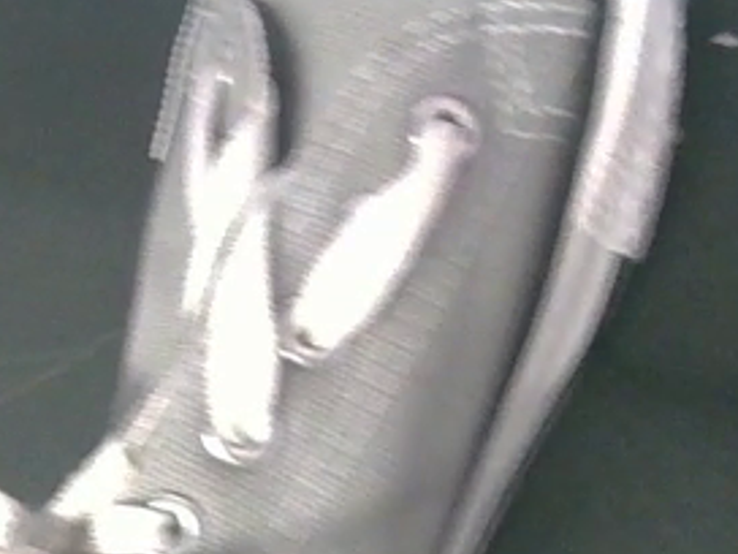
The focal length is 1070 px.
estimated 3D distance, pixel (248,240) to pixel (457,528)	2.0 inches
3D distance between pixel (226,329) and pixel (150,484)	0.9 inches
pixel (679,90) vs pixel (226,329) farther	pixel (679,90)
pixel (12,245) depth estimate	9.8 inches
distance from camera to pixel (731,509)	6.4 inches
depth reading for pixel (248,240)	5.7 inches
